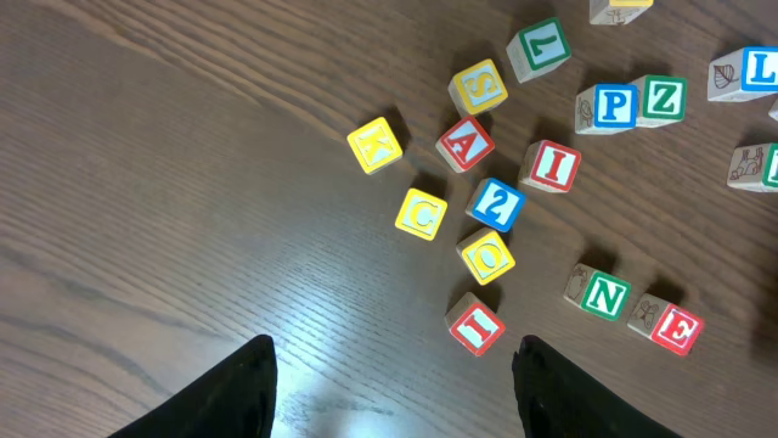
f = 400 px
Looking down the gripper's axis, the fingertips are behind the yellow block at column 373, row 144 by 20 cm.
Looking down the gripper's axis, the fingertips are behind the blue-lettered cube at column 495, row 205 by 18 cm.
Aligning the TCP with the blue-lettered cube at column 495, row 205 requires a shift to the right.
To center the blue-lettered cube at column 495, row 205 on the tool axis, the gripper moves 7 cm to the right and 4 cm down.
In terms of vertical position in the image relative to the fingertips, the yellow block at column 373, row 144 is further up.
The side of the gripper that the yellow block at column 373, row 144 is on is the left.
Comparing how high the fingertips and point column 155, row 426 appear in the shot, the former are higher.
